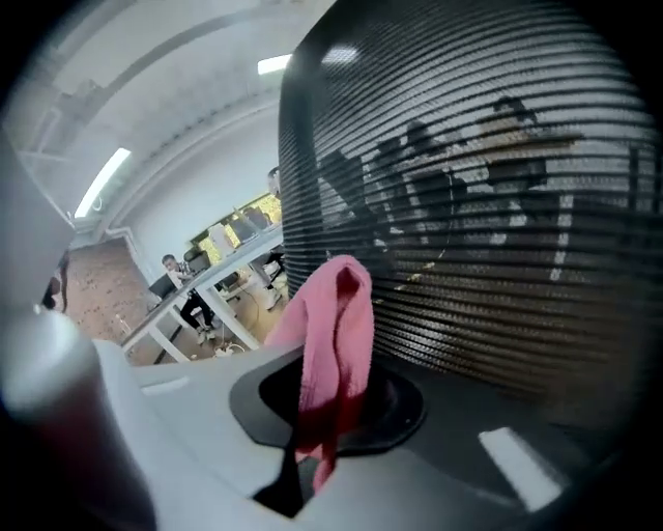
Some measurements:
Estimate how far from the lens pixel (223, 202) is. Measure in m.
About 2.407 m.

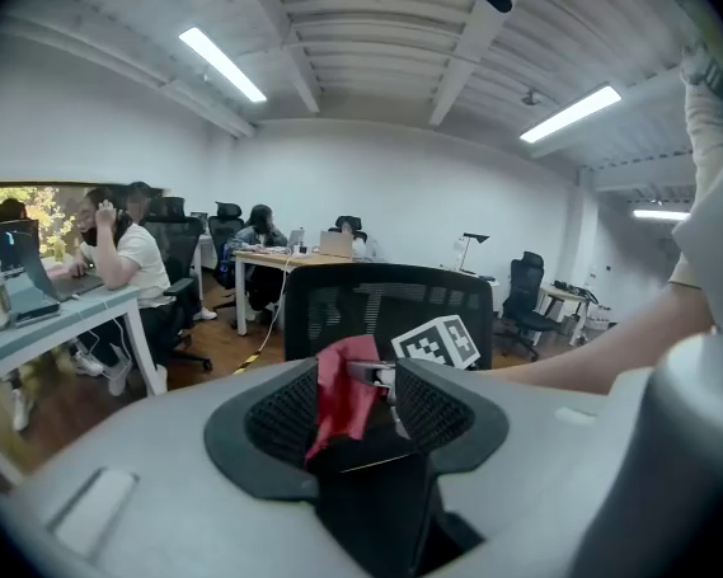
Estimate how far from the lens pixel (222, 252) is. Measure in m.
About 1.520 m.

